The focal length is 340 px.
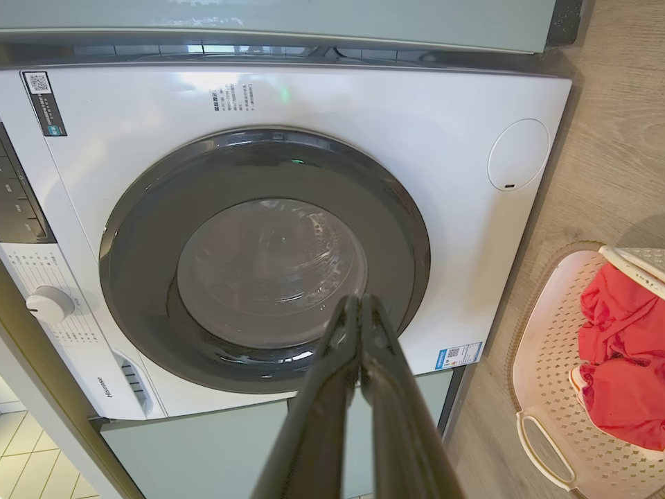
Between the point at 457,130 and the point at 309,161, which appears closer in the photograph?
the point at 309,161

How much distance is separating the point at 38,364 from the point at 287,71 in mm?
597

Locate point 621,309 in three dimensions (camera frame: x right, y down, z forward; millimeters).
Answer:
(337, 70, 372)

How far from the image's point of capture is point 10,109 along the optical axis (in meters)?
0.404

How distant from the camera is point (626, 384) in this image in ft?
1.273

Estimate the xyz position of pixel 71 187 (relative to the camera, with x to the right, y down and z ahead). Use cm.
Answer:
(-33.5, -8.0, 45.3)

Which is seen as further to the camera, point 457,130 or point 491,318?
point 491,318

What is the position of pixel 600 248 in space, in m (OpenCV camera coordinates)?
(0.276, -0.001, 0.331)

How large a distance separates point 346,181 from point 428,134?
14.4 centimetres

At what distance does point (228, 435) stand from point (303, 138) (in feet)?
2.196

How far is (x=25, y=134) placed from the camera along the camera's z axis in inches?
16.43

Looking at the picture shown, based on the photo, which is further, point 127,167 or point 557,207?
point 557,207

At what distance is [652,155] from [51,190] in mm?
778

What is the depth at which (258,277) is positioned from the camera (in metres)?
0.581

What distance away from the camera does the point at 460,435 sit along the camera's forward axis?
3.207 feet

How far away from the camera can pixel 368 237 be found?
52.9 centimetres

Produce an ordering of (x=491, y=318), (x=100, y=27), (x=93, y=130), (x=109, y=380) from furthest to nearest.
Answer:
(x=491, y=318)
(x=109, y=380)
(x=93, y=130)
(x=100, y=27)

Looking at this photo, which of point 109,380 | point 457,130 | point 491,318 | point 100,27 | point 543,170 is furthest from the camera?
point 491,318

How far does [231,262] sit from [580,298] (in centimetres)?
50.9

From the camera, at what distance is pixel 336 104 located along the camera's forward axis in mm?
450

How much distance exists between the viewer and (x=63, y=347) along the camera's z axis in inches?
22.54

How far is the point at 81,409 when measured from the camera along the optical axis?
2.115 feet

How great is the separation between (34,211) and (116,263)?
120 millimetres
